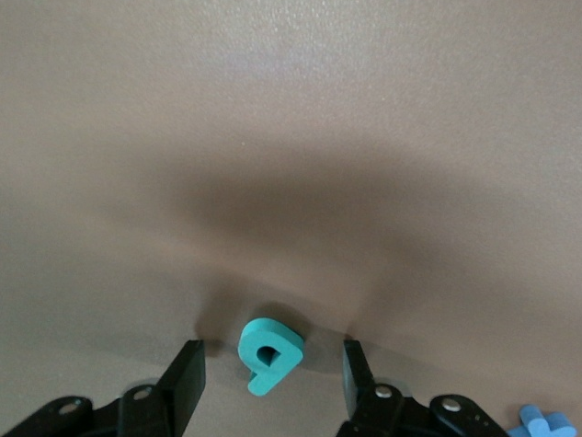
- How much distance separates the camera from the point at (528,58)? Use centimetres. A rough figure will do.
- 11 centimetres.
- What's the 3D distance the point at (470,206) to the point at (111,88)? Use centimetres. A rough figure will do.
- 13 centimetres.
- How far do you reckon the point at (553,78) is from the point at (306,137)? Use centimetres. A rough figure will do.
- 8 centimetres.
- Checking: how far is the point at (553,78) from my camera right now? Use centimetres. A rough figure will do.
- 12 centimetres.
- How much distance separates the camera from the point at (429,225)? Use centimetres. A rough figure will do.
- 13 centimetres.
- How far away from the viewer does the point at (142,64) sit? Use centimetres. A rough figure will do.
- 12 centimetres.
